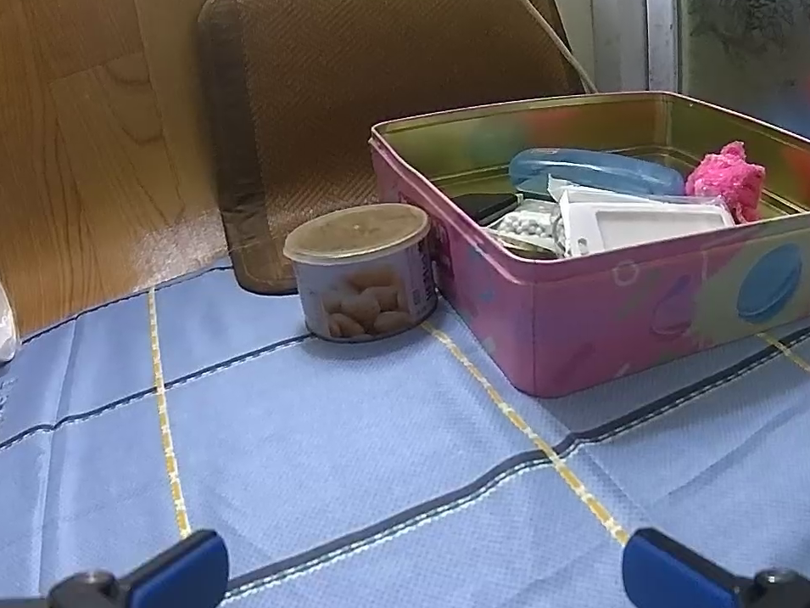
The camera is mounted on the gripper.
Confirm or deny: the plastic-lidded can near (364,262) is wider than 30 millimetres.
yes

which one closer to camera, the plastic-lidded can near (364,262) or the pink tin box?
the pink tin box

